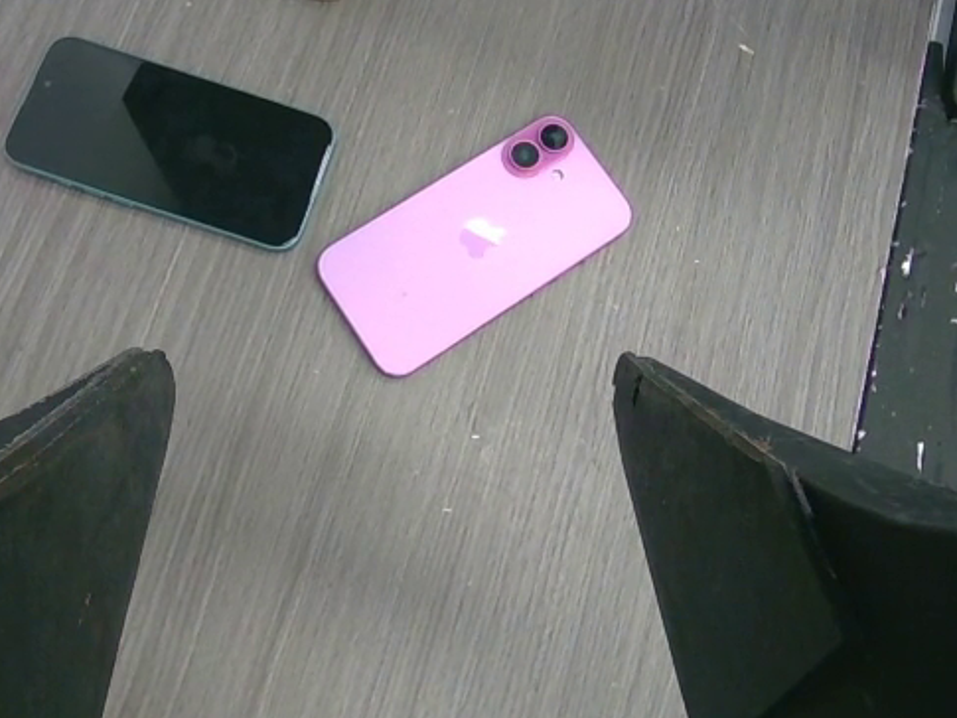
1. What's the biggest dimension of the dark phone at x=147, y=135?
Around 0.144 metres long.
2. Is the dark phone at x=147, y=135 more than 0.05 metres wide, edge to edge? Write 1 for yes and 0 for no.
1
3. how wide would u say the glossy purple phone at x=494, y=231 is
Roughly 0.069 metres.
